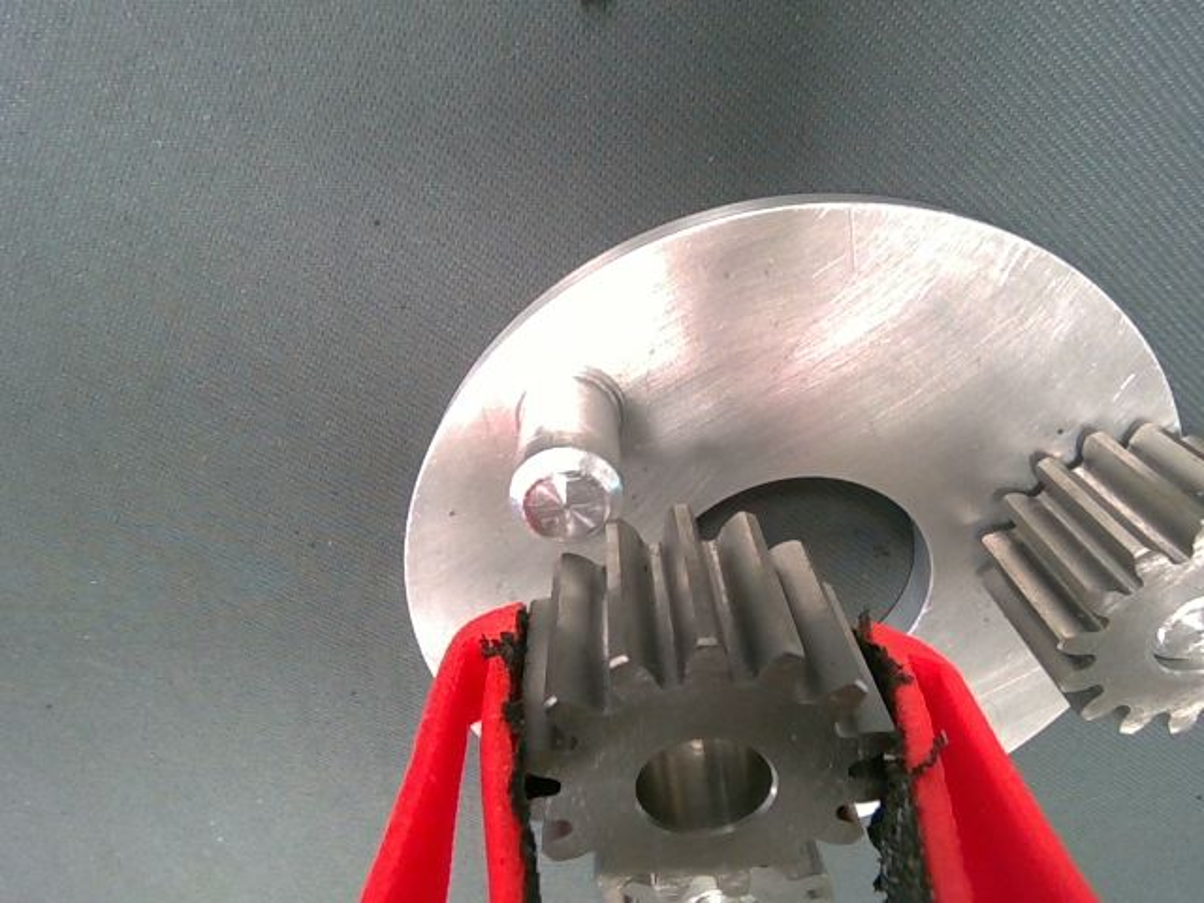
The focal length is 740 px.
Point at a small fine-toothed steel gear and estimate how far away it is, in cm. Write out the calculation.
Position in the image: (1101, 554)
Endpoints: (1093, 433), (1093, 717)
Span in pixels = 717 - 433 = 284 px
True span ≈ 4.4 cm
Distance = focal length * true span / span in pixels = 740 * 4.4 / 284 = 11.5 cm
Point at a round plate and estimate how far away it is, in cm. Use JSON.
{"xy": [896, 348], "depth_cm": 11.0}
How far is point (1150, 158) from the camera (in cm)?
10.8
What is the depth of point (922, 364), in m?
0.111
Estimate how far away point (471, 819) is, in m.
0.174
